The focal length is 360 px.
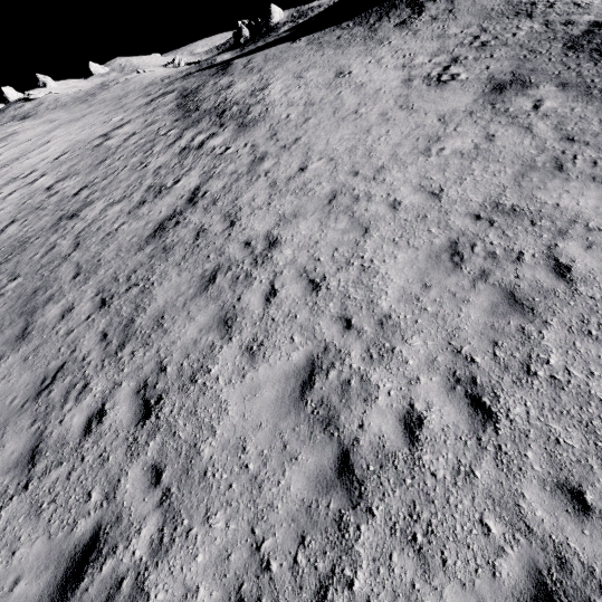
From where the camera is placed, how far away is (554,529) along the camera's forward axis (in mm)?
4105

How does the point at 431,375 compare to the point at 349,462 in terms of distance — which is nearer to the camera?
the point at 349,462

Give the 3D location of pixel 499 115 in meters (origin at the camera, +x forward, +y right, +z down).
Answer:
(11.02, 6.46, -6.02)

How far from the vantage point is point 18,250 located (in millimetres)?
13254

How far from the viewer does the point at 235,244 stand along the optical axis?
9.99 m

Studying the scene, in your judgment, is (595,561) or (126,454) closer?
(595,561)

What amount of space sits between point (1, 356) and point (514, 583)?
1120cm

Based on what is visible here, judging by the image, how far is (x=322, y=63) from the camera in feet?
66.6

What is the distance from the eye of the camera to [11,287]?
454 inches

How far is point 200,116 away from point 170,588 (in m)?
20.1

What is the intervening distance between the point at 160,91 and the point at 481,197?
2887cm

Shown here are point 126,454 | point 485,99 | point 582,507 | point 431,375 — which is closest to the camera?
point 582,507

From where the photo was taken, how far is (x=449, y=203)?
8.67m

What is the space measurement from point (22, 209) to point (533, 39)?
77.9ft

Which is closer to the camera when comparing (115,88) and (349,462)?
(349,462)

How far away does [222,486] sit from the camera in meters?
5.56

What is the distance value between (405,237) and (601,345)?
4.23 metres

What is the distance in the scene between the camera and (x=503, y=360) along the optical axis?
18.5ft

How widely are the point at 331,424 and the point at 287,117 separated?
1427 cm

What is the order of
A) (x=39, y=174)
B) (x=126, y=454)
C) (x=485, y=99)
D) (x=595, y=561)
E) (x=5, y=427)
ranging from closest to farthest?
(x=595, y=561), (x=126, y=454), (x=5, y=427), (x=485, y=99), (x=39, y=174)

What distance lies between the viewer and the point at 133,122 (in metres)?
22.0

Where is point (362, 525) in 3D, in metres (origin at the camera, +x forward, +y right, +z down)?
(4.66, 0.79, 2.83)

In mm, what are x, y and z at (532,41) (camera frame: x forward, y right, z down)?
(14668, 10144, -11368)
